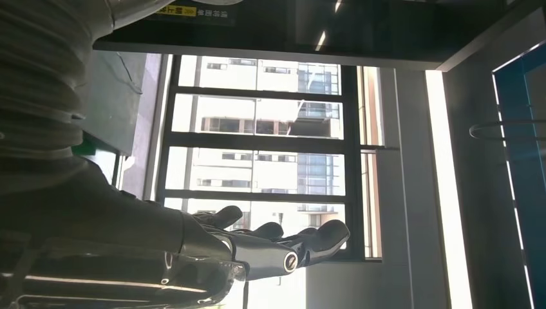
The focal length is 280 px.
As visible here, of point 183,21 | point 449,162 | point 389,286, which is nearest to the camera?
point 183,21

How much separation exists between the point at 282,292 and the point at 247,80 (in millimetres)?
2215

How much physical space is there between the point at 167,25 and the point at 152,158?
234.8 cm

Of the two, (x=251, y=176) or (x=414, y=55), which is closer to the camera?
(x=414, y=55)

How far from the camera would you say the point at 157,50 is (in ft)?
1.76

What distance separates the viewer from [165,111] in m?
2.90

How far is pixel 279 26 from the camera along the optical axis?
1.789ft

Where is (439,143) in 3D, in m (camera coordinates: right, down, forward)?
(1.124, -0.101, 1.850)

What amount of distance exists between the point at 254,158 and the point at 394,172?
1421mm

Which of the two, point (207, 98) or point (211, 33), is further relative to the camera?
point (207, 98)

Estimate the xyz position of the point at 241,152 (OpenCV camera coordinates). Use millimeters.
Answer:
(-323, -62, 2905)

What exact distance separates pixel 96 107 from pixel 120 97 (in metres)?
0.12

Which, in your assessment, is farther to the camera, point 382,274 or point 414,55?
point 382,274

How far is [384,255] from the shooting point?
101.17 inches

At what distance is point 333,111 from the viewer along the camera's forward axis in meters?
3.01

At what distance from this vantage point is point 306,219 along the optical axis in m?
2.77

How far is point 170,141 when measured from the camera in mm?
2865

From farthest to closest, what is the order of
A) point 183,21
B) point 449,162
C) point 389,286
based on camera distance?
point 389,286 → point 449,162 → point 183,21

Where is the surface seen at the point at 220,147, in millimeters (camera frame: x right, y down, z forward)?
(-536, -116, 2890)

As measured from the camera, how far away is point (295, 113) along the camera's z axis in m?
3.02

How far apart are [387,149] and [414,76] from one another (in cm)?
77.9

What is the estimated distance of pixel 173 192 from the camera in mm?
2786

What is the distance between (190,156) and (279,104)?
1.10m
